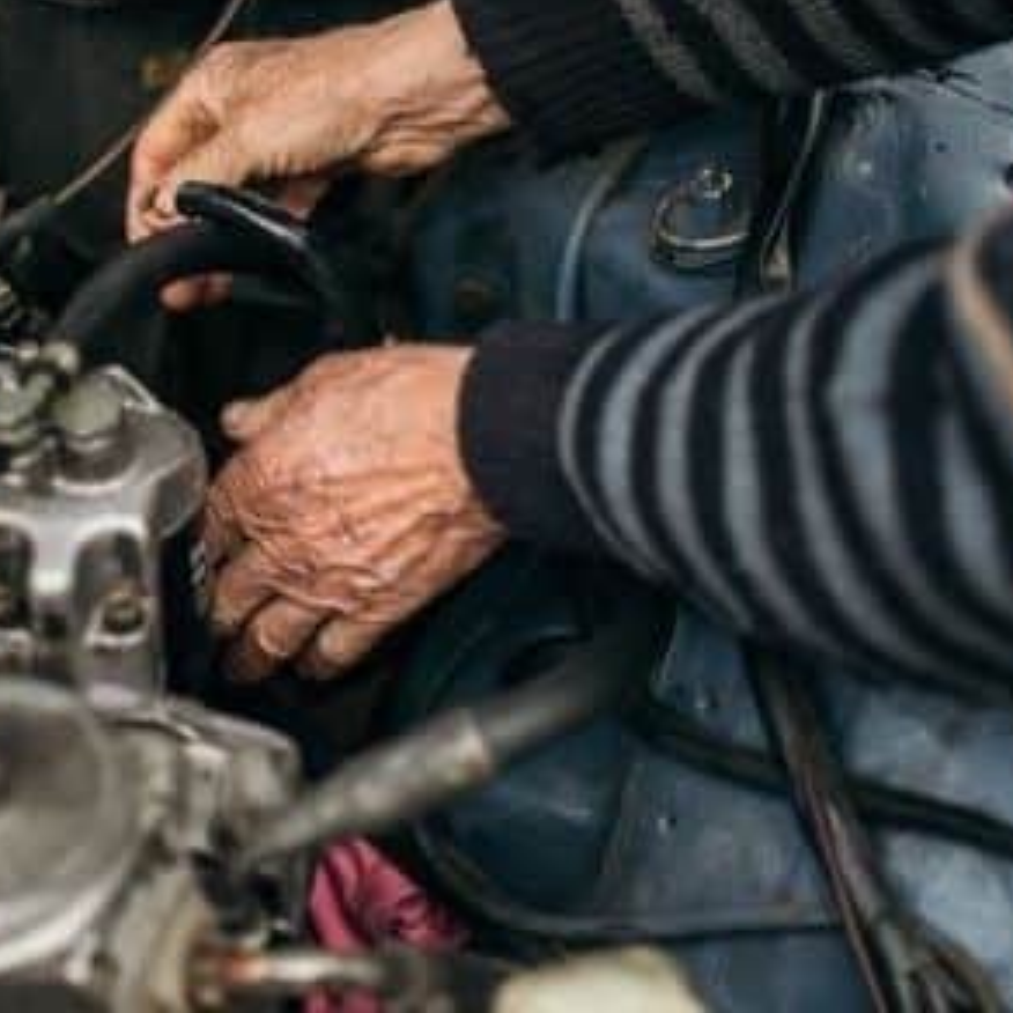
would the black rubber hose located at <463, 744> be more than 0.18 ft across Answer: No
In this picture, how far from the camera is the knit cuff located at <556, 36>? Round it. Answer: 5 ft
